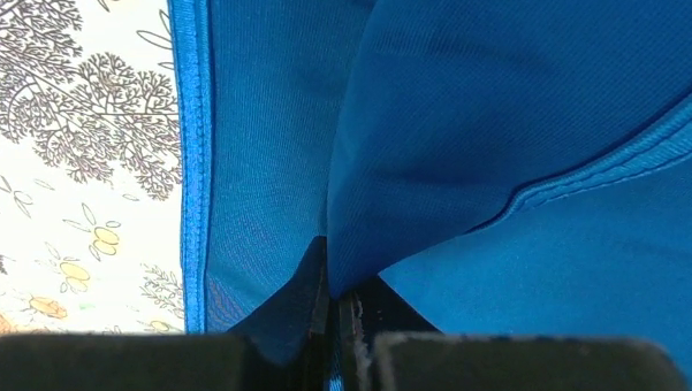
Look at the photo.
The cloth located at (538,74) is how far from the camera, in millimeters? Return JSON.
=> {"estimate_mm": 96}
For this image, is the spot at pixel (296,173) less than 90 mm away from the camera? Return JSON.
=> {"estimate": false}
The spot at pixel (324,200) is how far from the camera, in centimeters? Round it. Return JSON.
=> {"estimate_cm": 14}
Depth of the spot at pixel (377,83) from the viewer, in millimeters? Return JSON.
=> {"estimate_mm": 105}
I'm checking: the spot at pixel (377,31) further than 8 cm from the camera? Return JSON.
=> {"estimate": true}
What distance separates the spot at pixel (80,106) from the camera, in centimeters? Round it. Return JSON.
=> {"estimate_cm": 14}
